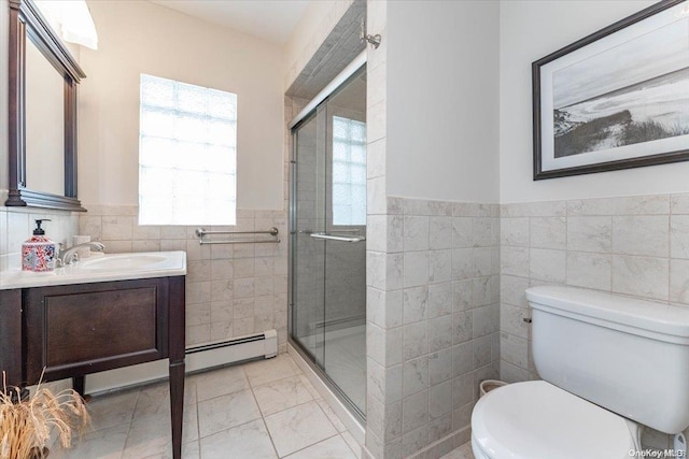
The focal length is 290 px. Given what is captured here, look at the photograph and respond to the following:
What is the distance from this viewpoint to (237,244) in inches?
83.4

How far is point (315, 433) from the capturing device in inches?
56.2

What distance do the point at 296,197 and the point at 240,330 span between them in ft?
3.58

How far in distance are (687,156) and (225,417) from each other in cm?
224

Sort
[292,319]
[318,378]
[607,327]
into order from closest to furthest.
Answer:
[607,327] → [318,378] → [292,319]

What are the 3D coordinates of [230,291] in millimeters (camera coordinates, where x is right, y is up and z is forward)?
(-831, -457, 2096)

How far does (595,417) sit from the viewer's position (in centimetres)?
89

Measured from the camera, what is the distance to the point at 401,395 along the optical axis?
118 cm

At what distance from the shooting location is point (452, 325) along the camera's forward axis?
1333 mm

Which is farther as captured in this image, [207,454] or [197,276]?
[197,276]

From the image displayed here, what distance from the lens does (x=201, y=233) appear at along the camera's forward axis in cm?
197

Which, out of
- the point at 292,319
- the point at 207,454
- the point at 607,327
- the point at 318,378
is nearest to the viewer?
the point at 607,327

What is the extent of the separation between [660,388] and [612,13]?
1.35 m

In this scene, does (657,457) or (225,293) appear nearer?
(657,457)

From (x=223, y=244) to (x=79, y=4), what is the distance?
1.42 metres

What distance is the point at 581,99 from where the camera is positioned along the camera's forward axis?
1.20 metres

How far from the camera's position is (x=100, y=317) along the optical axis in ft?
3.59

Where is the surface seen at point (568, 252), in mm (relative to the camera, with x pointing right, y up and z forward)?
(976, -98, 1245)

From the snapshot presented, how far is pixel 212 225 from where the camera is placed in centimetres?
204

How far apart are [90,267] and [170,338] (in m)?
0.65

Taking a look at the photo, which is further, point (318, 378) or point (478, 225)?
point (318, 378)

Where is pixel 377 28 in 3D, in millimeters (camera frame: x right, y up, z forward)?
(136, 831, 1183)

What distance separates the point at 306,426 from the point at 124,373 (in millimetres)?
1203
